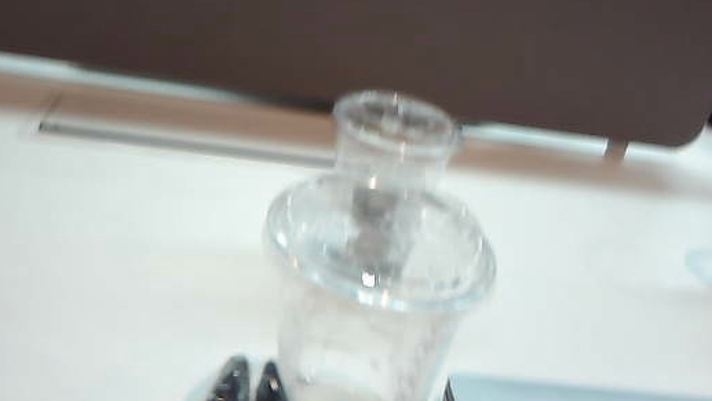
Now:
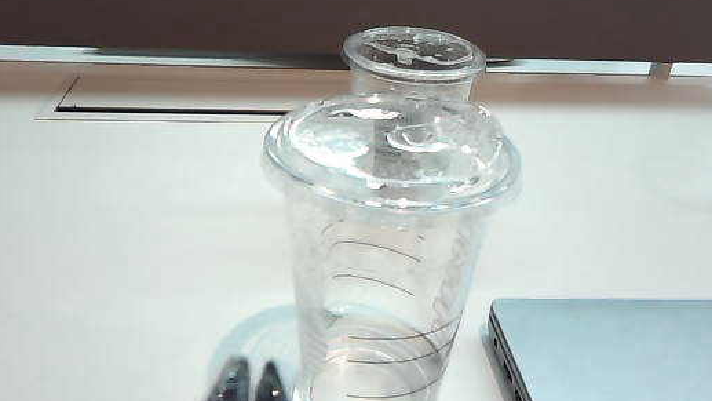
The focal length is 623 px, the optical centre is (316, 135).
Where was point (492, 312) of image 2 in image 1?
[448, 386]
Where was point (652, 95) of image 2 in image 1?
[608, 175]
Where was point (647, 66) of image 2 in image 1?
[604, 143]
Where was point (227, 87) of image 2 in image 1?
[209, 122]
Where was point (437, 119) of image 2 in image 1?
[424, 213]
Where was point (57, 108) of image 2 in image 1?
[39, 126]
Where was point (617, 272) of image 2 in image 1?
[564, 352]
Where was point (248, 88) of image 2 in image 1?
[229, 125]
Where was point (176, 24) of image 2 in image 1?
[167, 54]
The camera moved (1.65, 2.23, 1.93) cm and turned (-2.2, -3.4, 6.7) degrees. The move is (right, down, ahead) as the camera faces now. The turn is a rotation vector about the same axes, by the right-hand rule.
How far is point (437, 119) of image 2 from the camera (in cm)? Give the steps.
Match in image 1: (424, 213)
Lens distortion: small
Without the rotation = (424, 213) rotated by (2.2, 3.4, -6.7) degrees = (469, 174)
Disparity in y = 174 − 119 = 55 px
Pixels from centre = 174 − 135 = 39 px
Depth = (focal length × move down − pixels from centre × move ahead) ÷ disparity = (623 × 2.23 − 39 × 1.93) ÷ 55 = (1389.29 − 75.27) ÷ 55 = 1314.02 ÷ 55 = 23.9 cm
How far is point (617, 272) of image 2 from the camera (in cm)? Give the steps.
Match in image 1: (564, 352)
Lens distortion: small
Without the rotation = (564, 352) rotated by (2.2, 3.4, -6.7) degrees = (627, 298)
Disparity in y = 298 − 272 = 26 px
Pixels from centre = 298 − 135 = 163 px
Depth = (focal length × move down − pixels from centre × move ahead) ÷ disparity = (623 × 2.23 − 163 × 1.93) ÷ 26 = (1389.29 − 314.59) ÷ 26 = 1074.7 ÷ 26 = 41.3 cm
